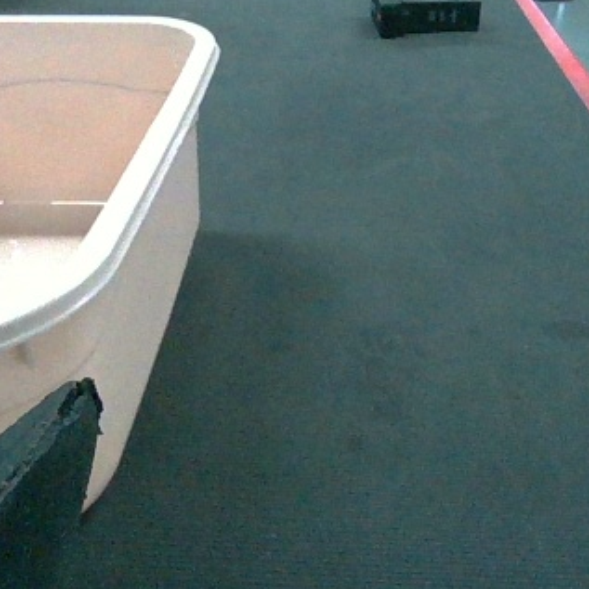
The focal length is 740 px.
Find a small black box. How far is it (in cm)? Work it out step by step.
Pixel: (400, 12)
Opposite edges: (372, 13), (478, 13)
Size in the image = 478 - 372 = 106 px
Real size ≈ 14.4 cm
Distance = focal length × real size / size in the image = 740 × 14.4 / 106 = 100.5 cm
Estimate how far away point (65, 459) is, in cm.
9.2
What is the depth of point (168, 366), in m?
0.426
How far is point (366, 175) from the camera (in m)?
0.642
